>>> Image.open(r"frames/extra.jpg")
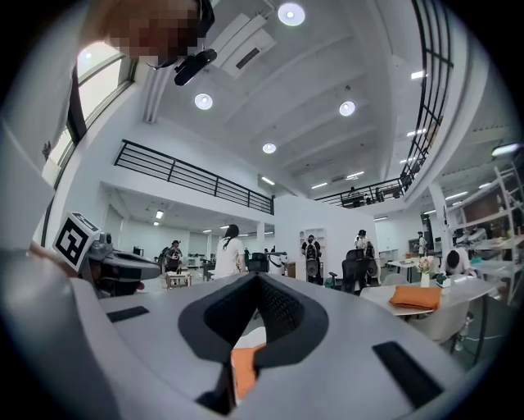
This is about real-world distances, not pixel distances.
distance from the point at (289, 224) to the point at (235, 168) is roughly 336 centimetres
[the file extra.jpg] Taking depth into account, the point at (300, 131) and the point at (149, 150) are 586 centimetres apart.
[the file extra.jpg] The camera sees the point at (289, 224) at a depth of 517 centimetres.
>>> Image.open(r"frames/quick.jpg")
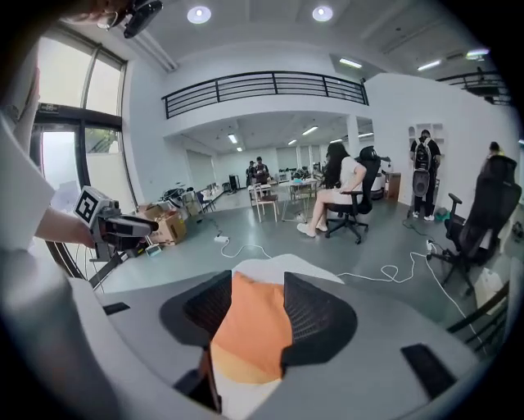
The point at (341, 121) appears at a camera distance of 349 centimetres.
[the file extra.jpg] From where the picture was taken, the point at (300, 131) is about 496 centimetres away.
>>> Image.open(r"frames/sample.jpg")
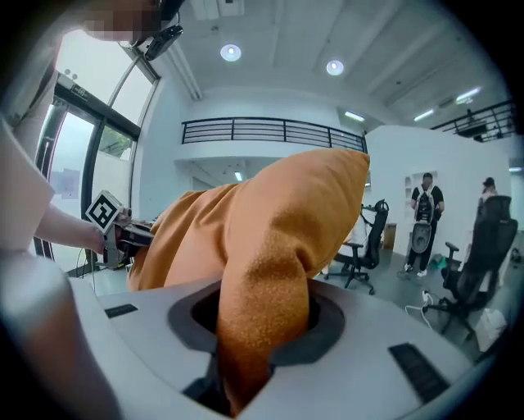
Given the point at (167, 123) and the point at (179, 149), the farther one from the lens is the point at (179, 149).
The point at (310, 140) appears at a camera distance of 341 centimetres.
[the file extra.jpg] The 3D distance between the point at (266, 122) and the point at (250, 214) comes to 397 centimetres.
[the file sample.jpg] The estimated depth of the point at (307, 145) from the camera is 325 centimetres.
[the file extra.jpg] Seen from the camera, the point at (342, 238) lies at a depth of 363 centimetres.
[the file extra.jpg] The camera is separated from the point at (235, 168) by 518 centimetres.
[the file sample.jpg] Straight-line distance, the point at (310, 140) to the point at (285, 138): 83 centimetres.
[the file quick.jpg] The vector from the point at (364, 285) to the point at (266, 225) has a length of 165 centimetres.
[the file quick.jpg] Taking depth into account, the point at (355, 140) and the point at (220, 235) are 441 centimetres apart.
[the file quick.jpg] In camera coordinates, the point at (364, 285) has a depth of 77 centimetres.
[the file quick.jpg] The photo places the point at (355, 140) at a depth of 283 centimetres.
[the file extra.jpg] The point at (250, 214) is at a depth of 492 centimetres.
